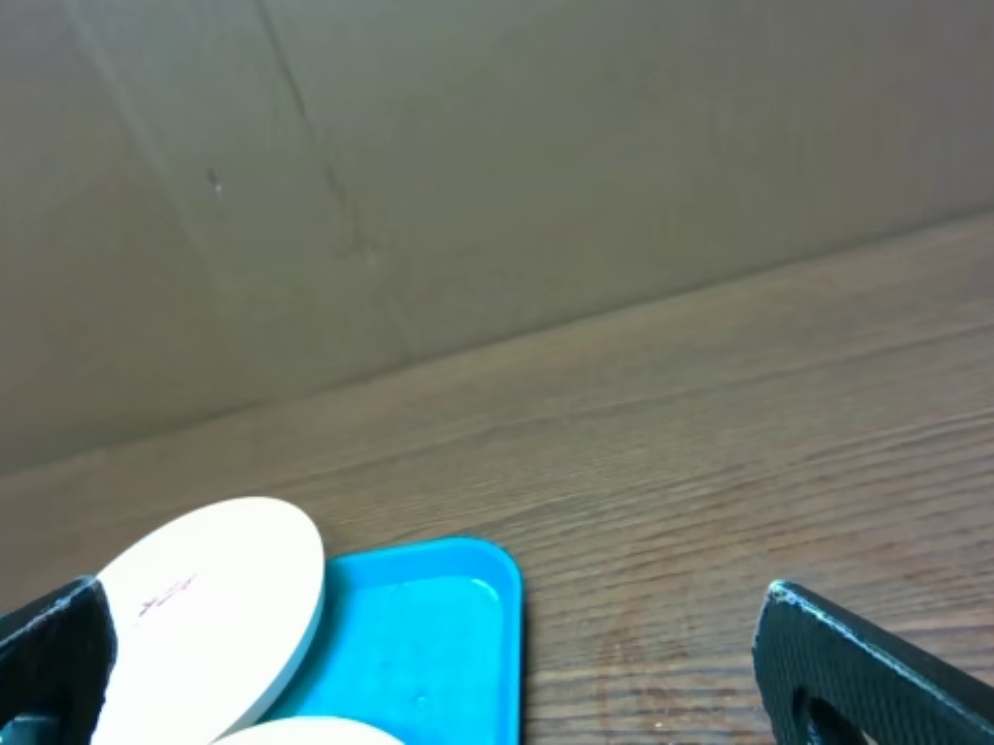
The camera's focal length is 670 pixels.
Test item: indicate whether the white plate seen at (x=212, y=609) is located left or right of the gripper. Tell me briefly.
Left, judging by the image.

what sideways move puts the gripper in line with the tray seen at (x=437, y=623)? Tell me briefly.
Should be 0.2 cm to the right.

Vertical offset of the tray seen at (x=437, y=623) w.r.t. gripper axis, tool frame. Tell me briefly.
19.2 cm down relative to the gripper axis.

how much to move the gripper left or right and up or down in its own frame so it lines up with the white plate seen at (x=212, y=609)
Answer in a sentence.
You'd move 13.3 cm to the left and 22.8 cm down.

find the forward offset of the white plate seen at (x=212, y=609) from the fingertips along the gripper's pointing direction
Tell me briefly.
23.5 cm ahead.

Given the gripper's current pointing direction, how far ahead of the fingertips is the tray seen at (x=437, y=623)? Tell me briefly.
18.9 cm forward.

